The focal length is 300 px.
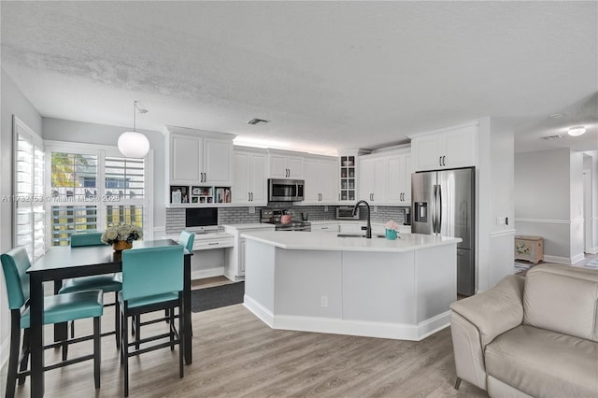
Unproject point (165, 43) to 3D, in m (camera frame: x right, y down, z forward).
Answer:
(-1.00, -1.17, 2.27)

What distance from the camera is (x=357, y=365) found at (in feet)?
8.43

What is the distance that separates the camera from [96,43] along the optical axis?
88.8 inches

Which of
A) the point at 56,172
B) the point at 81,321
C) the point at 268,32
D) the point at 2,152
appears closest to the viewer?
the point at 268,32

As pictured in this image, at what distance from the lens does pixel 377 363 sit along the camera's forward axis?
2596 millimetres

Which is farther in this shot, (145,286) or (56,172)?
(56,172)

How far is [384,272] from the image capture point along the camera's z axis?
3.09 m

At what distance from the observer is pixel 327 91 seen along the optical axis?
3.26 meters

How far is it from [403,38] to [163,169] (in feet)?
14.5

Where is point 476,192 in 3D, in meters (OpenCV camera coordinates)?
(2.57, -0.09, 4.36)

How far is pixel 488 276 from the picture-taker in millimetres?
4328

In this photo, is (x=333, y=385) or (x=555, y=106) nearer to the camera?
(x=333, y=385)

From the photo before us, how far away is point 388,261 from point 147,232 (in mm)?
4008

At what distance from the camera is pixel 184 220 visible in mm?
5398

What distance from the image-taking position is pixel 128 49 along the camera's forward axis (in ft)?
7.68

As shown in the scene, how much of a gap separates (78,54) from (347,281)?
3.15m

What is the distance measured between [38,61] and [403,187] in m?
5.49

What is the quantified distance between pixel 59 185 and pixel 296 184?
3.95 m

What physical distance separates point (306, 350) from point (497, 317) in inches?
63.2

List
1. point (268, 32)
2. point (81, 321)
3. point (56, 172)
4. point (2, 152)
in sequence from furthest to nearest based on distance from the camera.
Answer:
point (56, 172)
point (81, 321)
point (2, 152)
point (268, 32)

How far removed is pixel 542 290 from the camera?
7.42 ft

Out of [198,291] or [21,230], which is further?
[198,291]

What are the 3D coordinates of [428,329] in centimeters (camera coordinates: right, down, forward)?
(135, 136, 316)
